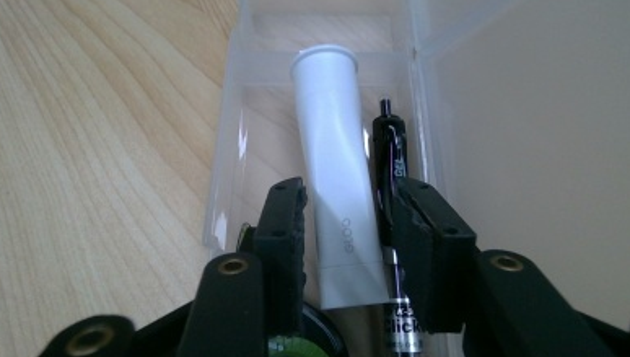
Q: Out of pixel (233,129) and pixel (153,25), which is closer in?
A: pixel (233,129)
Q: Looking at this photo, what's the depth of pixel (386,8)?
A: 0.167 metres
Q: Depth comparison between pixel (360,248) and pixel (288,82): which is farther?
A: pixel (288,82)
